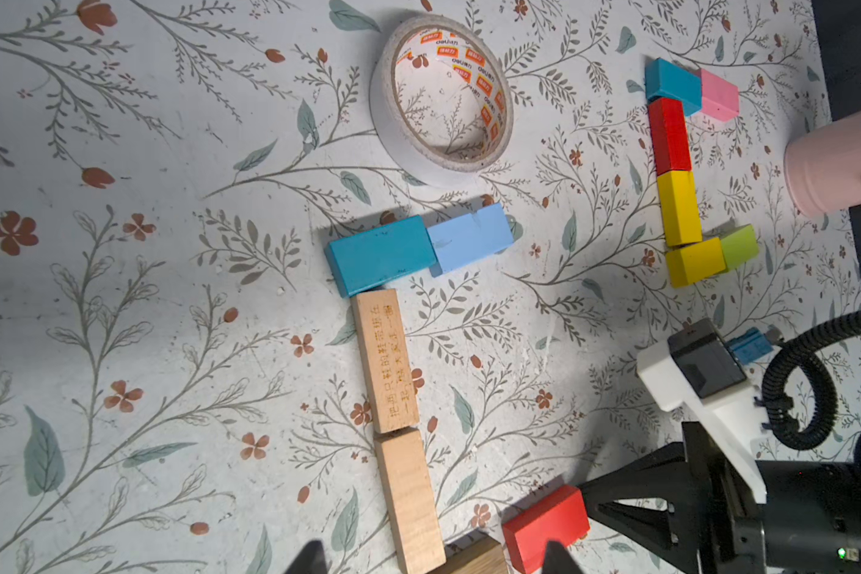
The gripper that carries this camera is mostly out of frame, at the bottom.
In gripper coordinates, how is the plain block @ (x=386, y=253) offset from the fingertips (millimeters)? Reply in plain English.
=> 26 millimetres to the left, 19 millimetres up and 166 millimetres forward in the gripper frame.
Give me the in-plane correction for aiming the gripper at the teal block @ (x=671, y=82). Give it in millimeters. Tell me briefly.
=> 212 millimetres to the right and 107 millimetres up, roughly.
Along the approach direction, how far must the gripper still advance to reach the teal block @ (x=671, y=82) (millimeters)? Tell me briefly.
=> 354 millimetres along the approach axis.
